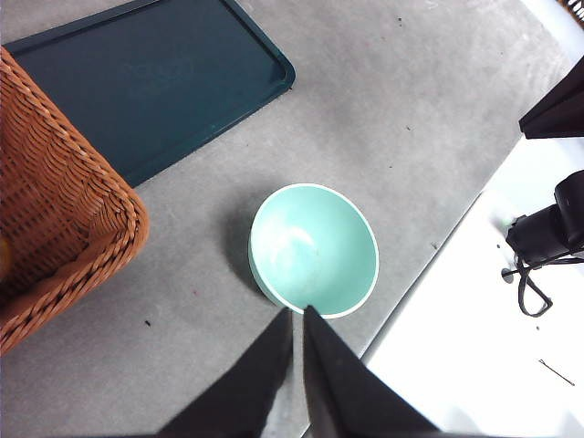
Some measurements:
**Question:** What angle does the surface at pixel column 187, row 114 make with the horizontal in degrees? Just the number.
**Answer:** 1

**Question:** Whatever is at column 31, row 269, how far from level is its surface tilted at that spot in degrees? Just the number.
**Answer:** 1

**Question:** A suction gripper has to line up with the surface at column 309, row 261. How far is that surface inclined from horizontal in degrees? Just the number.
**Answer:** 11

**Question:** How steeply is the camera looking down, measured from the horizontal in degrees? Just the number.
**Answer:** 58

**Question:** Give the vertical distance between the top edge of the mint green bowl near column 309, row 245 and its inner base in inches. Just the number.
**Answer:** 2.0

